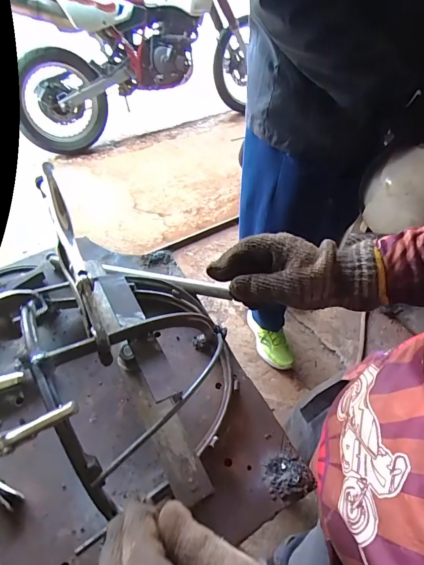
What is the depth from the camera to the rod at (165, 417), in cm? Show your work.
Opposite edges: (223, 339), (101, 484)
True size parallel to the image plane ≈ 16.7 cm
Size in pixels = √((223 − 101)² + (484 − 339)²) = 189 px
Focal length ≈ 360 px
Distance from the camera = focal length × true size / size in pixels = 360 × 16.7 / 189 = 31.8 cm
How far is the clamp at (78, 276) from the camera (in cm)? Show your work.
Opposite edges: (42, 165), (112, 362)
True size parallel to the image plane ≈ 19.3 cm
Size in pixels = √((112 − 42)² + (362 − 165)²) = 209 px
Distance from the camera = focal length × true size / size in pixels = 360 × 19.3 / 209 = 33.2 cm
